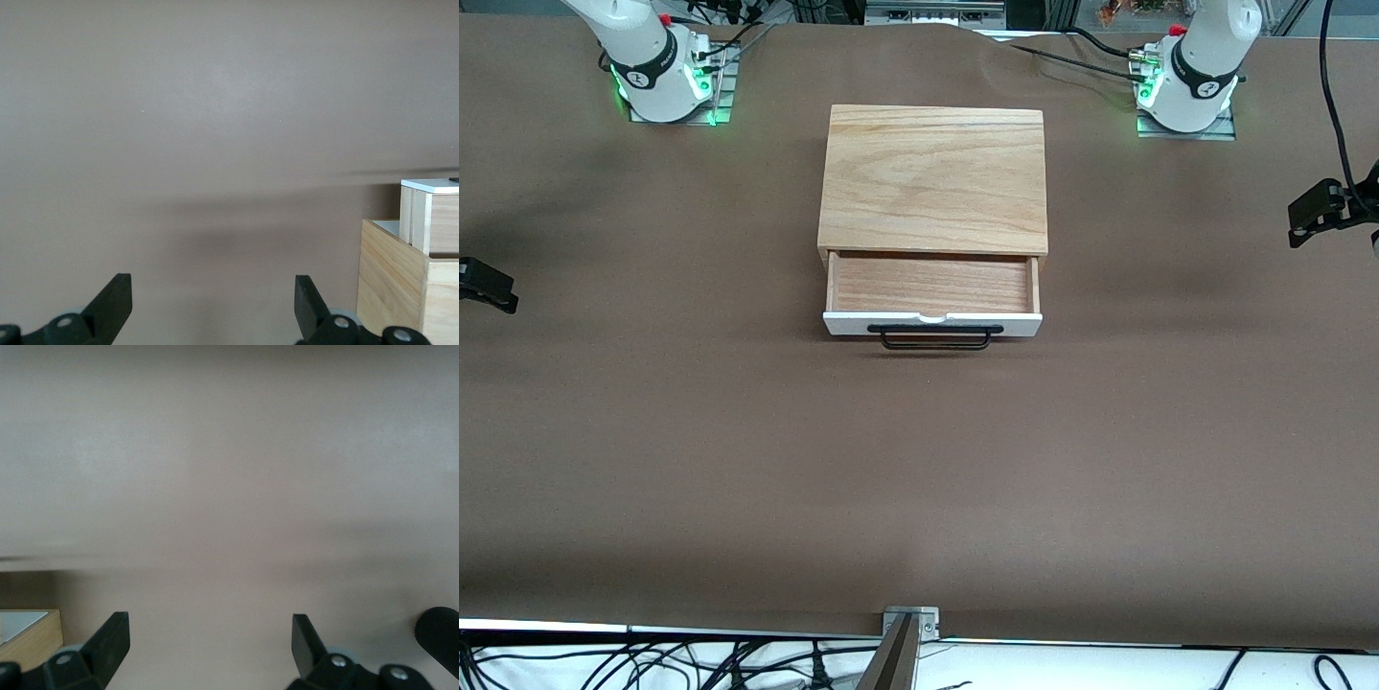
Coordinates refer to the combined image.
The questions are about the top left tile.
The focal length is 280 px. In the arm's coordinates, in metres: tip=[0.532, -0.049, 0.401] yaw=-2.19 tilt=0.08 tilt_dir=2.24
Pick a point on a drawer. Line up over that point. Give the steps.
Drawer: at (430, 227)
Where the gripper would land: (231, 173)
Offset right in the picture ≈ 0.295 m
Offset up in the picture ≈ -0.060 m
Picture right, in the arm's axes = (cos(yaw), sin(yaw)) = (cos(-2.19), sin(-2.19)) = (-0.580, -0.814)
Picture up, in the arm's axes = (-sin(yaw), cos(yaw)) = (0.814, -0.580)
Move = offset right × picture right + offset up × picture up = 0.295 × (-0.580, -0.814) + (-0.060) × (0.814, -0.580) = (-0.220, -0.205) m
New position = tip + move = (0.532, -0.049) + (-0.220, -0.205) = (0.312, -0.254) m
Distance to move = √((-0.220)² + (-0.205)²) = 0.301 m
Already lined up (within 0.02 m)? 0.301 ≥ 0.02, so no
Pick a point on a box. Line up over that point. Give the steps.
Box: at (390, 288)
Where the gripper would land: (231, 173)
Offset right in the picture ≈ 0.273 m
Offset up in the picture ≈ -0.185 m
Picture right, in the arm's axes = (cos(yaw), sin(yaw)) = (cos(-2.19), sin(-2.19)) = (-0.580, -0.814)
Picture up, in the arm's axes = (-sin(yaw), cos(yaw)) = (0.814, -0.580)
Move = offset right × picture right + offset up × picture up = 0.273 × (-0.580, -0.814) + (-0.185) × (0.814, -0.580) = (-0.309, -0.115) m
New position = tip + move = (0.532, -0.049) + (-0.309, -0.115) = (0.223, -0.164) m
Distance to move = √((-0.309)² + (-0.115)²) = 0.330 m
Already lined up (within 0.02 m)? 0.330 ≥ 0.02, so no
